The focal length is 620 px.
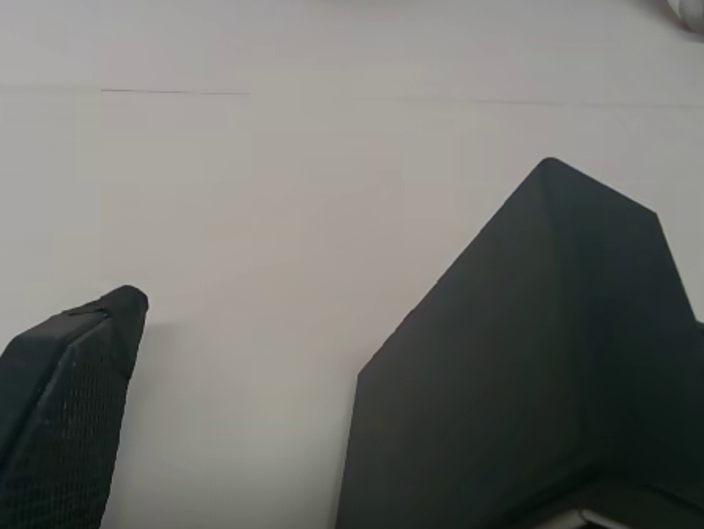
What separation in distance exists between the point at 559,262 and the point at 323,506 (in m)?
0.056

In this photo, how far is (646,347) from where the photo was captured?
0.062m

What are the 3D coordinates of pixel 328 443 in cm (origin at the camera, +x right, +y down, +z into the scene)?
(-0.4, 3.0, 10.6)

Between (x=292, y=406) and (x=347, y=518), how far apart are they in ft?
0.073

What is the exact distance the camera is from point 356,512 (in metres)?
0.089

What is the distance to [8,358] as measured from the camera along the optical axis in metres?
0.067

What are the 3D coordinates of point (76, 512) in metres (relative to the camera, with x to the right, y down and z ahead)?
(-0.032, 0.029, 0.071)

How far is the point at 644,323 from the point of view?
64mm

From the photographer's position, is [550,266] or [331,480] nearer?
[550,266]

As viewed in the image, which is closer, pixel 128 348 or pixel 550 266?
pixel 550 266

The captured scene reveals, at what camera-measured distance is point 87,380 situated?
74 mm

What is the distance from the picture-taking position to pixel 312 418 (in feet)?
0.354

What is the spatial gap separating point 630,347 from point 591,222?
1.6 centimetres

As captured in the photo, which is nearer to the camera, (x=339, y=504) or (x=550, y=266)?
(x=550, y=266)

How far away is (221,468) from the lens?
0.097 metres

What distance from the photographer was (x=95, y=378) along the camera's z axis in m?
0.077
